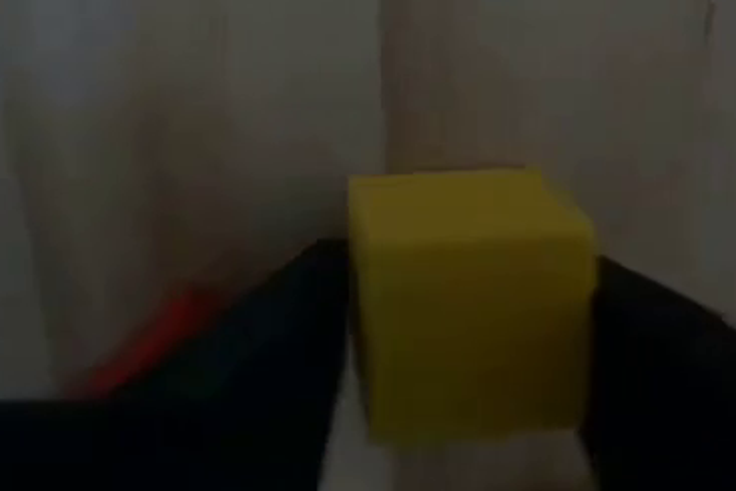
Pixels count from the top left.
The real-world width of the yellow cube is close to 1.1 inches.
